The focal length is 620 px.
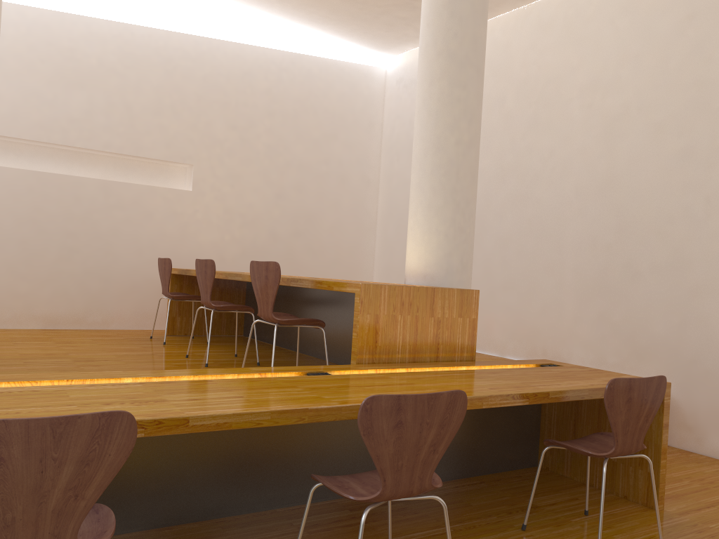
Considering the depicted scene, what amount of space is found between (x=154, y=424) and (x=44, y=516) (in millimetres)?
401

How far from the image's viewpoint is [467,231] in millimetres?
3855

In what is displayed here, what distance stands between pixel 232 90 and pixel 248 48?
0.49m

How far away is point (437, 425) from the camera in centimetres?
182

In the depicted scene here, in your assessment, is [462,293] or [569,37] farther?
[569,37]

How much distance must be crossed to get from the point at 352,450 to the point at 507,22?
4484mm

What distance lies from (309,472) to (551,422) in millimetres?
1490

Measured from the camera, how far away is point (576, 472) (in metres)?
3.33

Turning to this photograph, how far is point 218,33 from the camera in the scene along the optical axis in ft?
21.0

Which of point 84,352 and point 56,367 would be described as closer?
point 56,367

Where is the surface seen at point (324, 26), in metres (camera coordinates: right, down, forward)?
(-0.37, -2.54, 6.50)

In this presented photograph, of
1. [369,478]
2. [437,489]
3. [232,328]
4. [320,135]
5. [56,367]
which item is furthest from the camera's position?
[320,135]

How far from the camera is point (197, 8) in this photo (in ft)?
20.6

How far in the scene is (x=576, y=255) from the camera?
496 centimetres

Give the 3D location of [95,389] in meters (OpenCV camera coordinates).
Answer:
(-0.84, 0.38, 1.97)

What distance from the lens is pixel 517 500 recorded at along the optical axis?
2.96m

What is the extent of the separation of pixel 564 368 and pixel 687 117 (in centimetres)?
219

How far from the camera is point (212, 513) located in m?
2.51

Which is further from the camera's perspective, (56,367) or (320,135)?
(320,135)

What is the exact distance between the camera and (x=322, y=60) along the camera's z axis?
6.93 metres

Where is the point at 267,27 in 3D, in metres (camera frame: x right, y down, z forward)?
(-0.98, -2.59, 6.66)

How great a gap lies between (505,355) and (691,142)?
229cm

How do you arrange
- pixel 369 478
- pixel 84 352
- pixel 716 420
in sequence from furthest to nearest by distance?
pixel 84 352, pixel 716 420, pixel 369 478
